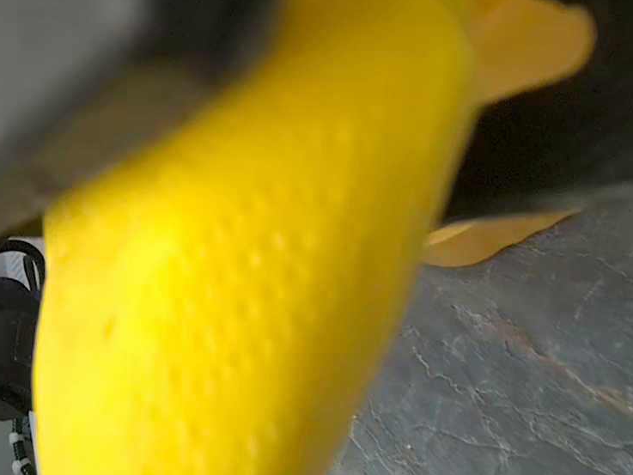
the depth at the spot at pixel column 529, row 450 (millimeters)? 345mm
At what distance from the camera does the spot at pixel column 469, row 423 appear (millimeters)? 360mm
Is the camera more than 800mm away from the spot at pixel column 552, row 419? No
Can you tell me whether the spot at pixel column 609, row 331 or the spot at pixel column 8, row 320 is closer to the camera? The spot at pixel column 609, row 331
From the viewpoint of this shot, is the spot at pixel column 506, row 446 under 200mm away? No
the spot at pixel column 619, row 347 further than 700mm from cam No
